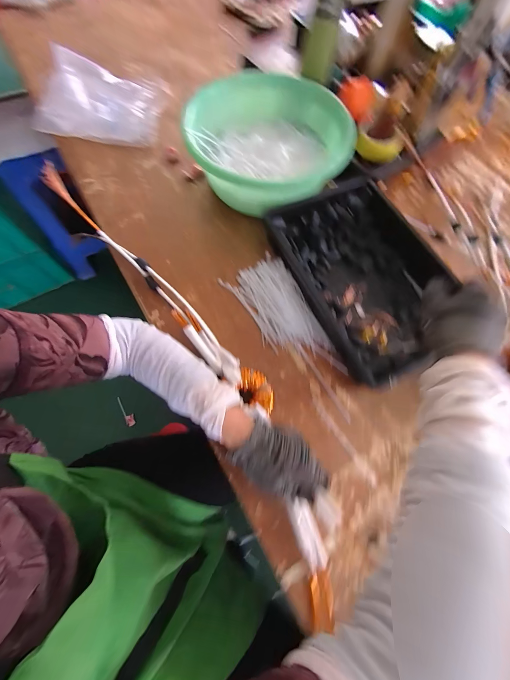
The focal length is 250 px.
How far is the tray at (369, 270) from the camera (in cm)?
46.3
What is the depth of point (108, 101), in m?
0.521
